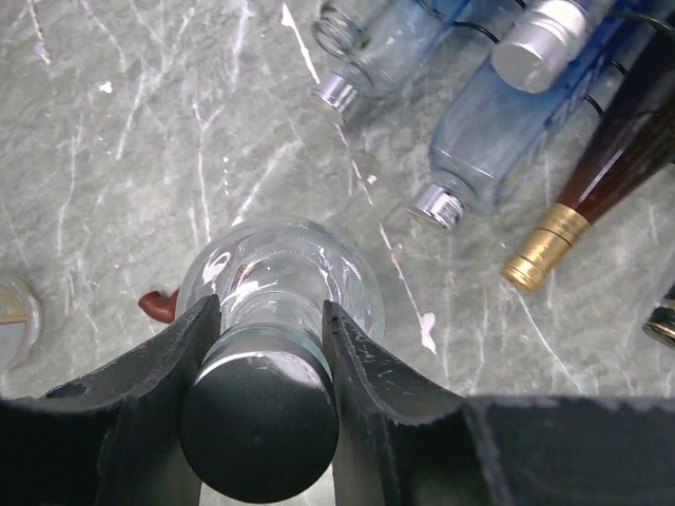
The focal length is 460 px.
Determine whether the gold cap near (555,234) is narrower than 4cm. yes
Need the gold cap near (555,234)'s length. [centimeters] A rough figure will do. 6cm
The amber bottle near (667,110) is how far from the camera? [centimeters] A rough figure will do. 30cm
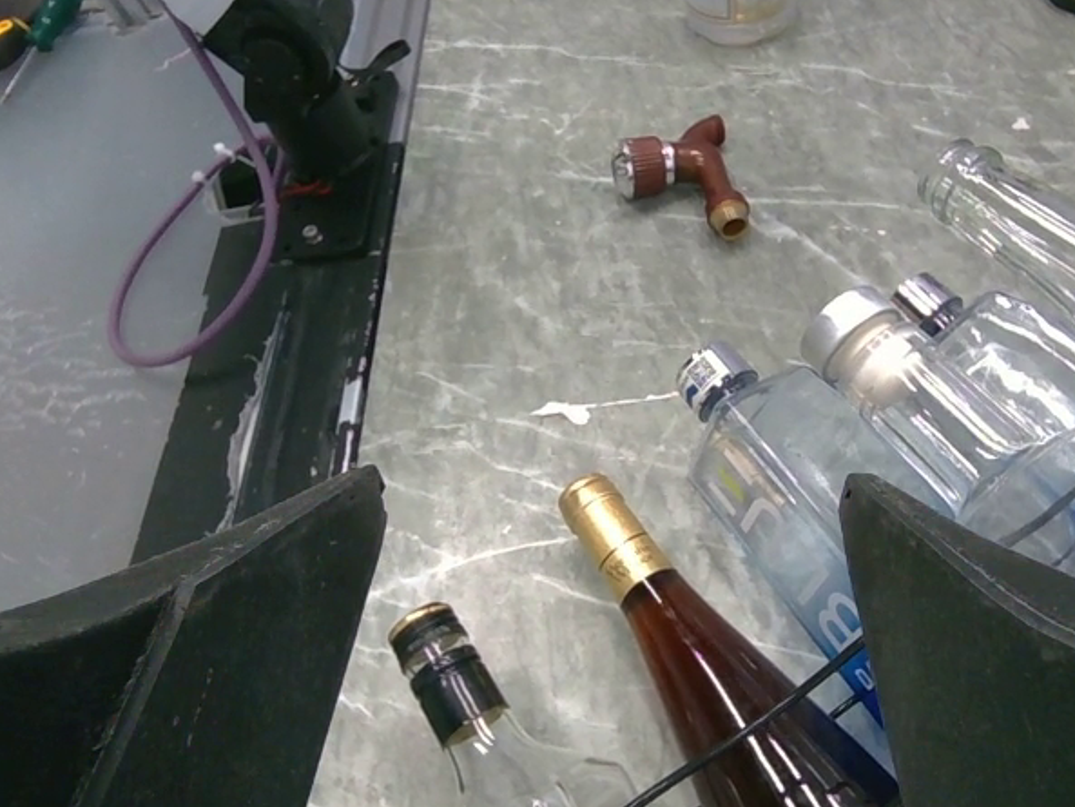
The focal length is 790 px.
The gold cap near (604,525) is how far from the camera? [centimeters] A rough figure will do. 35cm
